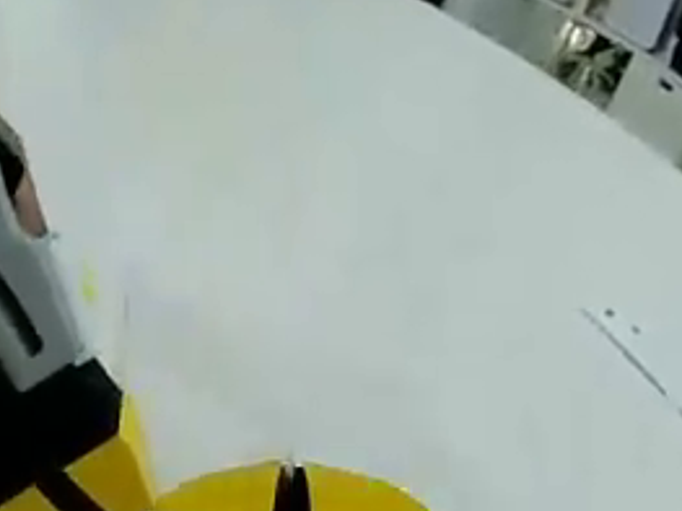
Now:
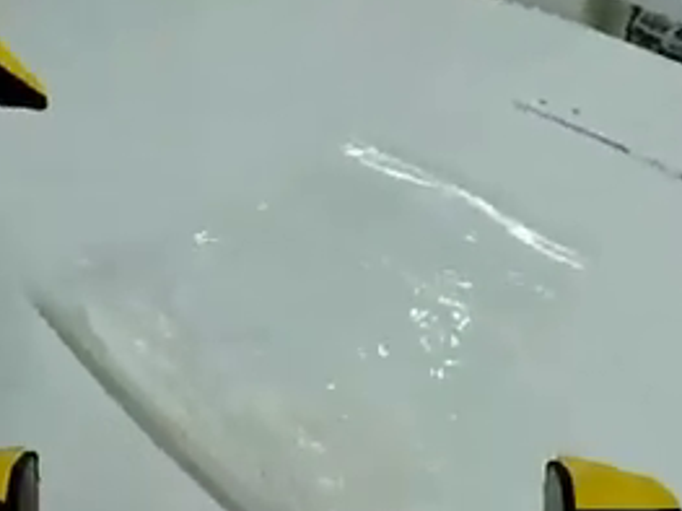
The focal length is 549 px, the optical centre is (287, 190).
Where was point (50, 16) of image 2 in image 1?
[166, 63]
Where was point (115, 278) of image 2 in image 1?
[164, 463]
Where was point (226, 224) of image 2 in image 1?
[269, 427]
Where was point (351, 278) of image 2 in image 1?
hidden
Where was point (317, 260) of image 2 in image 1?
hidden
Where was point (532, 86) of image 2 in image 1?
[605, 280]
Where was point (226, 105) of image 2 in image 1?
[307, 262]
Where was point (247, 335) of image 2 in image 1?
out of view
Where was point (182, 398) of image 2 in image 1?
out of view
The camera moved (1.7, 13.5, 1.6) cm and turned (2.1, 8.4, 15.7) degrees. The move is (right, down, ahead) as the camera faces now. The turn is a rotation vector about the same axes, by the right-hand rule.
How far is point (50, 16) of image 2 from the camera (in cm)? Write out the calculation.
In image 1: (166, 63)
Lens distortion: too large to triangulate
Depth ≈ 58.7 cm
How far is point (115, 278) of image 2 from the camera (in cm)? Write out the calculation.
In image 1: (164, 463)
Lens distortion: too large to triangulate
Depth ≈ 23.3 cm
